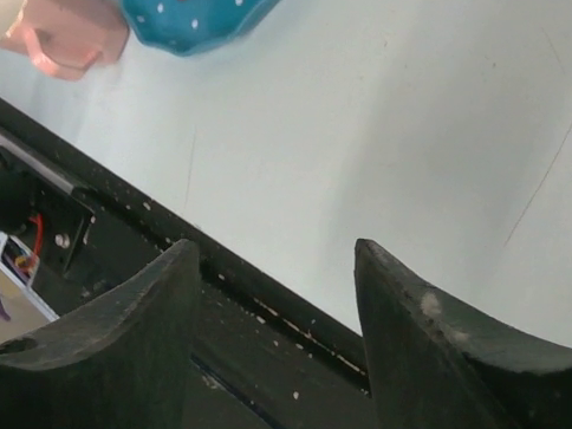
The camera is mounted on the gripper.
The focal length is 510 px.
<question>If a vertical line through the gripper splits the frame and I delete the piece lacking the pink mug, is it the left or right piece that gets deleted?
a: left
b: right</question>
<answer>b: right</answer>
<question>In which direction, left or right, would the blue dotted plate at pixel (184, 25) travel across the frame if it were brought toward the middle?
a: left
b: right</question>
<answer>b: right</answer>
